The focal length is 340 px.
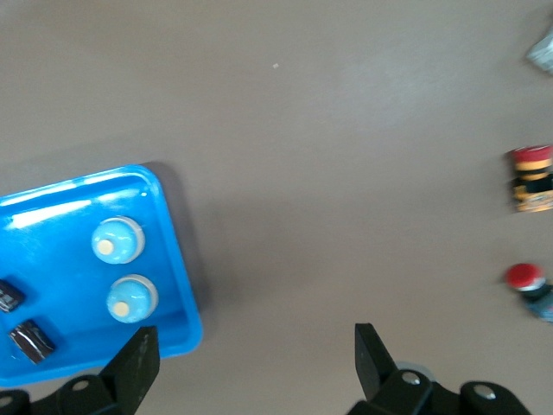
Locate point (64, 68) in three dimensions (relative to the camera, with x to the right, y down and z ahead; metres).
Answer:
(-0.279, -0.183, 0.431)

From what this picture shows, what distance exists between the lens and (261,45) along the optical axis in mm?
413

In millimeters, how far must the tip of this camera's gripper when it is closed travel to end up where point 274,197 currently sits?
289

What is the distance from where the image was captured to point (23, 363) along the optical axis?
492mm

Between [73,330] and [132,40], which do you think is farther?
[73,330]

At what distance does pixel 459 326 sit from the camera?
17.99 inches

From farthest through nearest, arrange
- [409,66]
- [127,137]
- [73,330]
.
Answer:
[73,330] → [127,137] → [409,66]

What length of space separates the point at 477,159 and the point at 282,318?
33.1cm

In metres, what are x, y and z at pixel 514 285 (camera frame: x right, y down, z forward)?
(0.301, 0.098, 0.422)

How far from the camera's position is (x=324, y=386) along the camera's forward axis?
0.484m

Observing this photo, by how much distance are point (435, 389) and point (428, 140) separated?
0.373 meters

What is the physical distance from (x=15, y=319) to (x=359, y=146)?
0.553 metres

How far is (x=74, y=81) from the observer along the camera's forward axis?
0.433 metres

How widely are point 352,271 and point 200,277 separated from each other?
210mm

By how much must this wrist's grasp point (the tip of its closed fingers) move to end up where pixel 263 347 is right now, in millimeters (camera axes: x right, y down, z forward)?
(-11, 140, 316)

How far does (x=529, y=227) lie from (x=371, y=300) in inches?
8.83

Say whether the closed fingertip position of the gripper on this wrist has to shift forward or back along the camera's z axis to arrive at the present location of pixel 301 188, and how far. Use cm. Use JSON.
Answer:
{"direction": "forward", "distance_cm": 27.5}

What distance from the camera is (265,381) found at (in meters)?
0.489

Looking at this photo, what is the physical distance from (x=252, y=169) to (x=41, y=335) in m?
0.388

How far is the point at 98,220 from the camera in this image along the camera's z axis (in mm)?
460

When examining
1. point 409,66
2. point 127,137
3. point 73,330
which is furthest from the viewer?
point 73,330

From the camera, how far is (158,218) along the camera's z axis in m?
0.453

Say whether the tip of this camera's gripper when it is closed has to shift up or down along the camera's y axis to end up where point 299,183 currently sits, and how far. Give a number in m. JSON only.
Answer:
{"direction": "up", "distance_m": 0.093}

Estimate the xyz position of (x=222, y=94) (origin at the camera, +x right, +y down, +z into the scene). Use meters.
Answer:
(-0.071, -0.146, 0.425)

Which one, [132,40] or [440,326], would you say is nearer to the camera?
[132,40]

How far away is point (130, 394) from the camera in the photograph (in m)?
0.120

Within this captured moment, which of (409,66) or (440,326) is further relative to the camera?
(440,326)
